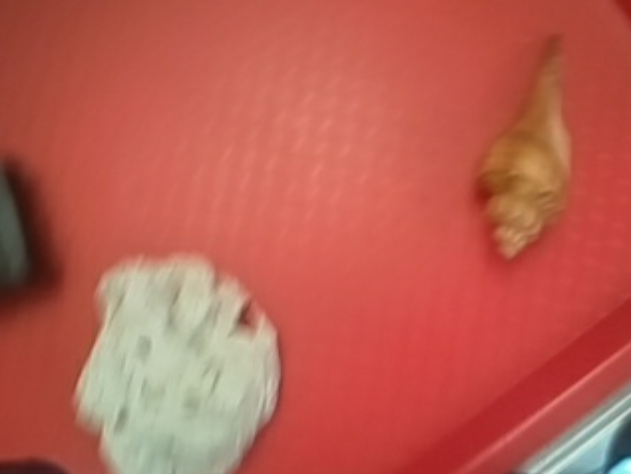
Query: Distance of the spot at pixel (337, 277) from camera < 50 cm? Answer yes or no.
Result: yes
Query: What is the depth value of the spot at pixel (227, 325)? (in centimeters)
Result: 21.5
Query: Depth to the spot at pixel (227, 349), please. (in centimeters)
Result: 21.3
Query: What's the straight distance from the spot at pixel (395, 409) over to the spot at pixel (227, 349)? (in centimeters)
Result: 6.3
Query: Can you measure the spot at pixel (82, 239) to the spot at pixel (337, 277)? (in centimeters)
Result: 9.1
